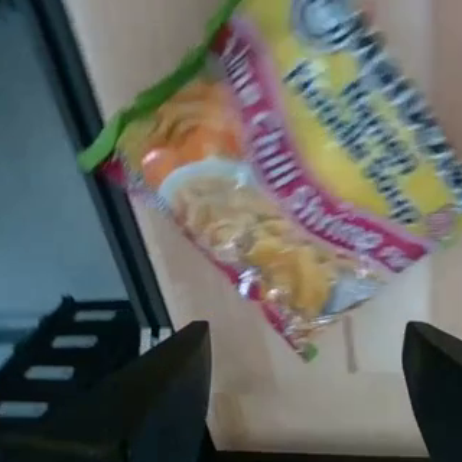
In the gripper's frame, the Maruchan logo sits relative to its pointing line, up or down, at 7.4 cm up.
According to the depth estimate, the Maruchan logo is 14.4 cm from the camera.
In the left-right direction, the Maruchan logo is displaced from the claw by 0.6 cm to the right.
